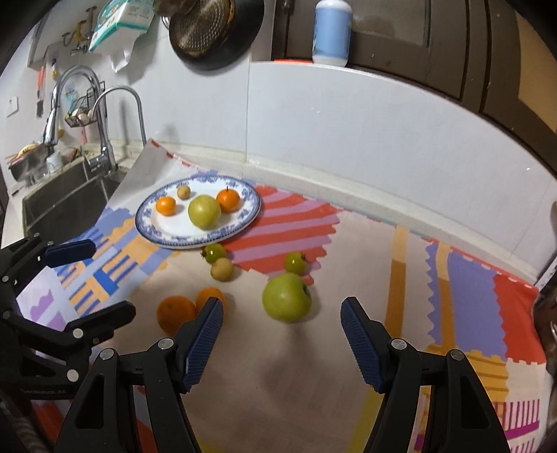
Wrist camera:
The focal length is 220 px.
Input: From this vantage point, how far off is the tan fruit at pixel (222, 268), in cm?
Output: 23.7 centimeters
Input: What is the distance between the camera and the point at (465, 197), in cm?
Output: 26.4 centimeters
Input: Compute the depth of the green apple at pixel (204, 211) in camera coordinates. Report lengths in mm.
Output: 293 millimeters
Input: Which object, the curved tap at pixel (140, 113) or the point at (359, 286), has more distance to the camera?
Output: the curved tap at pixel (140, 113)
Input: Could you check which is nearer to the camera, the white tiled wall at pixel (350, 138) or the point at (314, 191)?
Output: the white tiled wall at pixel (350, 138)
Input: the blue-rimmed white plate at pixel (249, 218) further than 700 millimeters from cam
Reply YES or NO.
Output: NO
